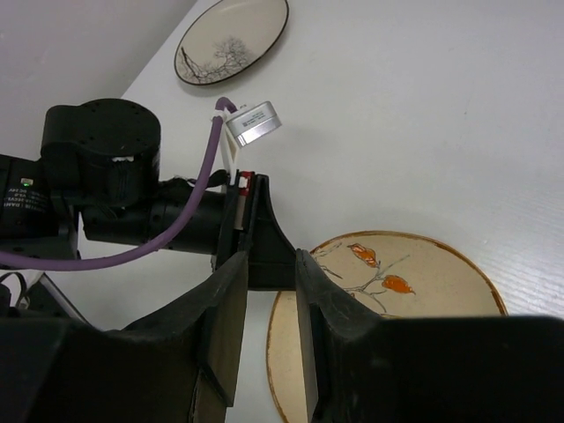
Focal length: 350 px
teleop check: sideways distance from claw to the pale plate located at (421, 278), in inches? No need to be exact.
5 in to the right.
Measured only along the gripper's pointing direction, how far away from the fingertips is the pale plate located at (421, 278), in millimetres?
~70 mm.
